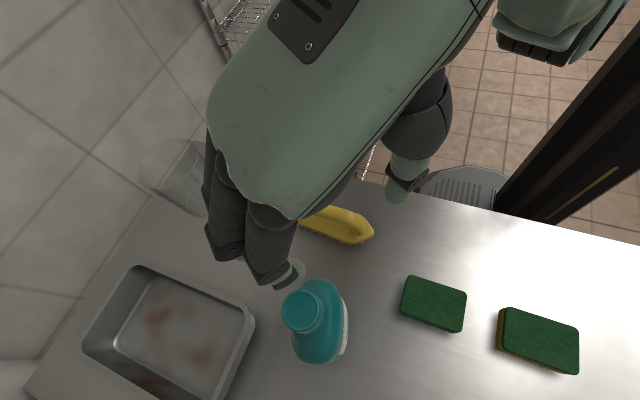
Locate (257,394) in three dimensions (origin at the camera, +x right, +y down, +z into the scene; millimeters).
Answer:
(-102, 316, 456)

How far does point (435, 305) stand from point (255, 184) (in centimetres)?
44.1

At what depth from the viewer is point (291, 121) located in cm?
9.4

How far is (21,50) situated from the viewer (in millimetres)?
496

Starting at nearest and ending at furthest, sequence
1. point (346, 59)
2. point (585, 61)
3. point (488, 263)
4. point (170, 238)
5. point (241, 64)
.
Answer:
1. point (346, 59)
2. point (241, 64)
3. point (488, 263)
4. point (170, 238)
5. point (585, 61)

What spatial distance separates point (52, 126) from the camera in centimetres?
56.4

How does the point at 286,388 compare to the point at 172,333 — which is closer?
the point at 286,388

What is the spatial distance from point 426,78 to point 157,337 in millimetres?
619

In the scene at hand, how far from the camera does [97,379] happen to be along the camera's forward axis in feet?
1.655

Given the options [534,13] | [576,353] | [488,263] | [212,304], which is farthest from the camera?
[212,304]

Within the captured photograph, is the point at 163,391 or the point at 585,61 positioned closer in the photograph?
the point at 163,391

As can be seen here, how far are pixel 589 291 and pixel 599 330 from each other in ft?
0.190

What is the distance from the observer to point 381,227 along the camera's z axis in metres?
0.557

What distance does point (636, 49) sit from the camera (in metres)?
0.550

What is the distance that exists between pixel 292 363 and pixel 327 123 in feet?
1.591

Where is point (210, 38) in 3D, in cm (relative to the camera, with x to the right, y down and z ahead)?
(-34.2, -50.4, 87.6)

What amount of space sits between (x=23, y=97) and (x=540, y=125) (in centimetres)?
217.3

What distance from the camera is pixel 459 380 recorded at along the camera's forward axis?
0.425 meters

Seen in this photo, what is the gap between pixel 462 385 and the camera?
422 millimetres

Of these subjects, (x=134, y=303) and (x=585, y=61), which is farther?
(x=585, y=61)

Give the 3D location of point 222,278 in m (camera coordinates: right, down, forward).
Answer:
(-0.194, 0.156, 0.557)

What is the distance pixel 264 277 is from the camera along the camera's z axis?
0.146 metres

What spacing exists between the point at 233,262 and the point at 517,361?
1.674 feet
